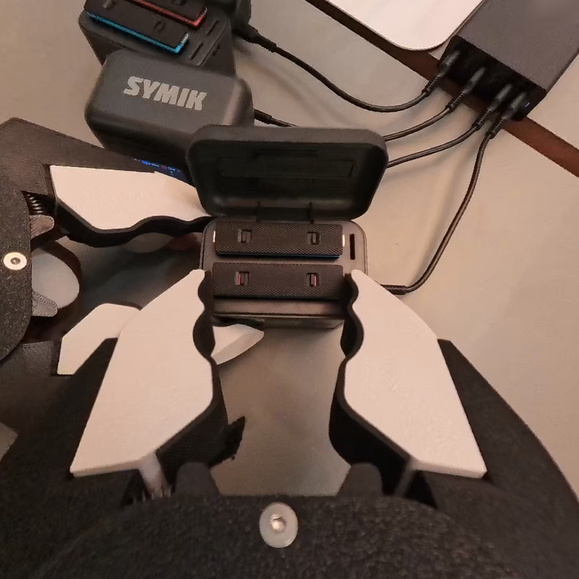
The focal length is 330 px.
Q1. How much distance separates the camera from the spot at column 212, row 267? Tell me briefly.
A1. Roughly 14.6 centimetres.

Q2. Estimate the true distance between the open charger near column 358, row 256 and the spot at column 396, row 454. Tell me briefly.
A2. ~9.9 centimetres

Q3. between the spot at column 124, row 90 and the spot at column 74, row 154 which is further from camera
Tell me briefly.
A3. Looks like the spot at column 124, row 90.

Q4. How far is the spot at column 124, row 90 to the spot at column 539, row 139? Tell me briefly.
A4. I'd say 26.0 centimetres.

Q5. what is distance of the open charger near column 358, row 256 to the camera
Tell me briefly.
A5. 15.0 centimetres.

